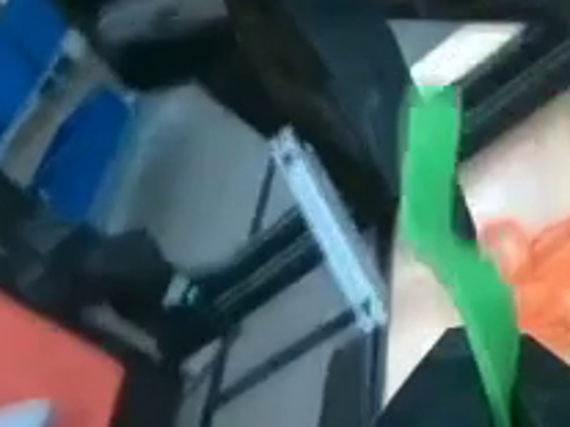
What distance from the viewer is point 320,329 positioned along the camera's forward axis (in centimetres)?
242.1

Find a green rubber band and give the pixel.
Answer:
(433,207)

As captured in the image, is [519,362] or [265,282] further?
[265,282]

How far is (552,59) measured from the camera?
0.589 meters

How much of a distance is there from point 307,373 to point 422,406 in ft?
7.499

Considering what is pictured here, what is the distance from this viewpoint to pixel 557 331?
450 mm

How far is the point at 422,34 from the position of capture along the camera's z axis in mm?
793

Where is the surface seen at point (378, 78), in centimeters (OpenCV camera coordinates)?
(1.9, -2.6, 17.3)

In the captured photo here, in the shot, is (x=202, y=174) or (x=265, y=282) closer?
(x=265, y=282)

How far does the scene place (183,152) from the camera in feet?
13.704

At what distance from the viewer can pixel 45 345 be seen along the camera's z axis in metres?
2.547

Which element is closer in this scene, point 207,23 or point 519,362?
point 519,362

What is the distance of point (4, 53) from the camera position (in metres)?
3.887

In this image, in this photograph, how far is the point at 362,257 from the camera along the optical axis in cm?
61.2

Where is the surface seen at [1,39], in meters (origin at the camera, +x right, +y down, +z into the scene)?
(-1.160, -0.725, 3.915)

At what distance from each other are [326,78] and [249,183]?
3.155 meters

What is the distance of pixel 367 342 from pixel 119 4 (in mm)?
426

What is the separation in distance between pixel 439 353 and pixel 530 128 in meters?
0.525
